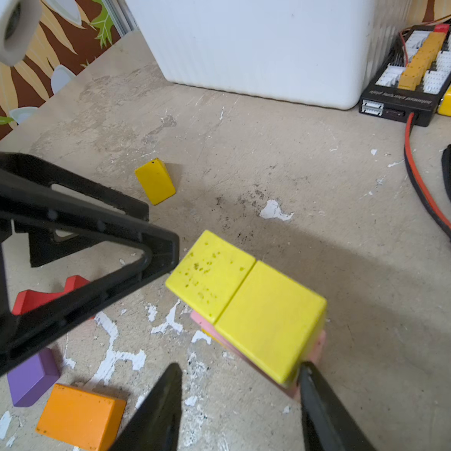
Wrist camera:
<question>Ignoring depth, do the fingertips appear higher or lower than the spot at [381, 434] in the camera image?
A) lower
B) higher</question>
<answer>B</answer>
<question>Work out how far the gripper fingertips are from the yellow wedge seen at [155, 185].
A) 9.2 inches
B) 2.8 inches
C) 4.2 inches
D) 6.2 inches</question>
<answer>A</answer>
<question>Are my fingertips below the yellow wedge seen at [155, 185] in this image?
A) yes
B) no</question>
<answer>A</answer>
